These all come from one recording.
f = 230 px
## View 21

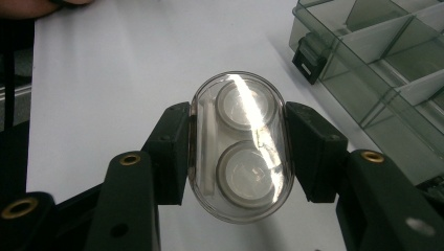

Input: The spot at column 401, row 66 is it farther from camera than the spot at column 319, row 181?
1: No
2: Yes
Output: 2
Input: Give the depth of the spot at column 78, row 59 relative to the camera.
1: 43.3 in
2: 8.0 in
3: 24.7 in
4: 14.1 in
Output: 2
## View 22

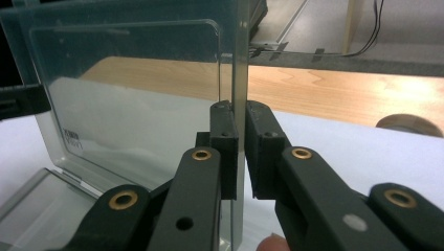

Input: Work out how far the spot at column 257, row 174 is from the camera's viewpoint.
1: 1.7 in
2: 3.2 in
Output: 2
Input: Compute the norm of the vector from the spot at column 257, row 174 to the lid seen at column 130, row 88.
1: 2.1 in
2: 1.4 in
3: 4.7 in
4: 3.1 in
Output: 3
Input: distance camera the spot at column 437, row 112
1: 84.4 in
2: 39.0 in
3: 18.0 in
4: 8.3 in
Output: 4
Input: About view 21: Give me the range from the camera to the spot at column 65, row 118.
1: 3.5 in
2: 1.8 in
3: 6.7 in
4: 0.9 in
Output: 3
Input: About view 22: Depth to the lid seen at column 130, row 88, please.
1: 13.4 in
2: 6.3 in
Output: 2
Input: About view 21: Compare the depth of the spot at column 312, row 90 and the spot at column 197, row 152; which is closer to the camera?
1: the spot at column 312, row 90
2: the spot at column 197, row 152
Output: 2
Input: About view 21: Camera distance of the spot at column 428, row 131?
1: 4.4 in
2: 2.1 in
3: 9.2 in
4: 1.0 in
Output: 1
